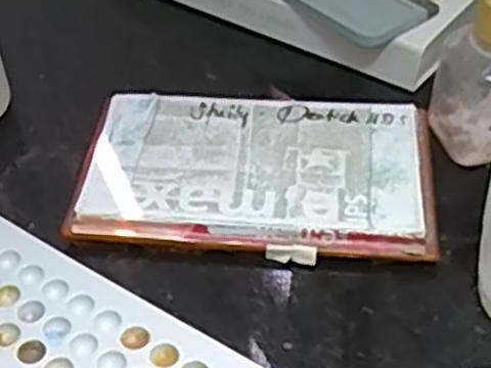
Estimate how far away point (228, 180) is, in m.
0.325
